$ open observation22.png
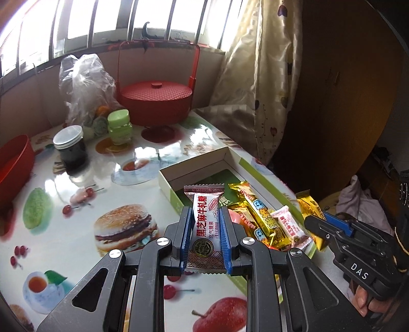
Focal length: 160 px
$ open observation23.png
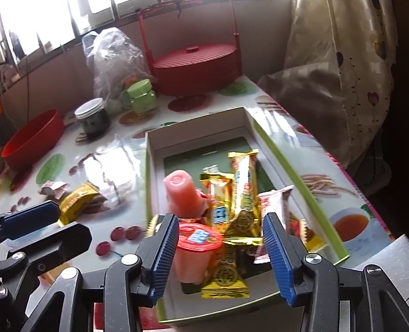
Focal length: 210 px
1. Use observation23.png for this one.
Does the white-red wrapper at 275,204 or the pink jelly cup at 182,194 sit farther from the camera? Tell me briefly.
The pink jelly cup sits farther back.
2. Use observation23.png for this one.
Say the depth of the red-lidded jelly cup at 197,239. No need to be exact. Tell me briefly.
Its depth is about 6 in.
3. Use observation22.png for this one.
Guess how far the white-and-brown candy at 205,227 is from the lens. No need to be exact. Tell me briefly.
Maybe 4 in.
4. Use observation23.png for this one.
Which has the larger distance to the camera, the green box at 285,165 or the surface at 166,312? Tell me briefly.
The green box at 285,165 is the farther one.
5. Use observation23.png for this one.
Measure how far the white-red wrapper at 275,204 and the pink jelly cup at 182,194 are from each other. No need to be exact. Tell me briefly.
About 3 in, straight-line.
